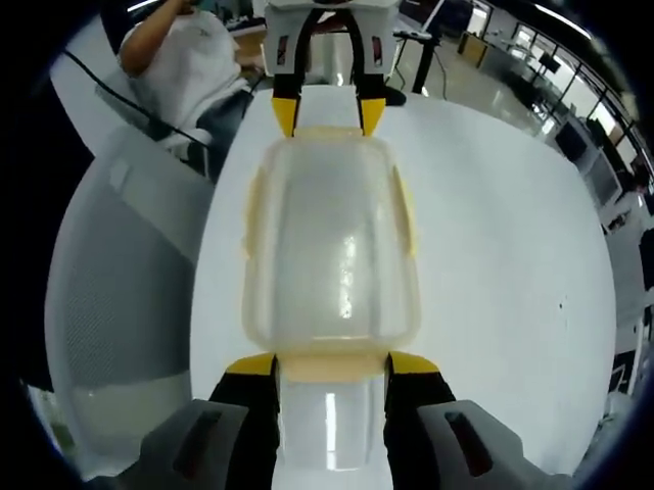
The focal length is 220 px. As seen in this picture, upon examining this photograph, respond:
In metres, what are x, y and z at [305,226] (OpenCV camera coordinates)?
(-0.022, -0.022, 0.188)

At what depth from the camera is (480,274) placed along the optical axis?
23.9 cm

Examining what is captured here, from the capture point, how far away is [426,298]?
0.752 feet

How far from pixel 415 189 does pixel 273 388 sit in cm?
28.9

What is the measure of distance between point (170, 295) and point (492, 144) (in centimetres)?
66.0

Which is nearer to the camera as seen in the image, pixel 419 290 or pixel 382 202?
pixel 382 202

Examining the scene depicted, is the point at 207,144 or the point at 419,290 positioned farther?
the point at 207,144

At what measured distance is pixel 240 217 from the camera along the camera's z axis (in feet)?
0.862

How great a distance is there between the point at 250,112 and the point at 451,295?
46.5cm

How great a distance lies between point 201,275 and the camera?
9.30 inches

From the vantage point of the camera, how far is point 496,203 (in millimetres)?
279

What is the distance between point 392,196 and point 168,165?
31.4cm

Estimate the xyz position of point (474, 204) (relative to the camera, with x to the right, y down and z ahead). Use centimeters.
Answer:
(22.3, -7.2, 27.5)

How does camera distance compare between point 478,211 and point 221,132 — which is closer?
point 478,211

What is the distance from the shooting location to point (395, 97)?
0.338 m

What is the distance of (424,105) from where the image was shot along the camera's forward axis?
14.31 inches

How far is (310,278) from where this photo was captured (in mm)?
172
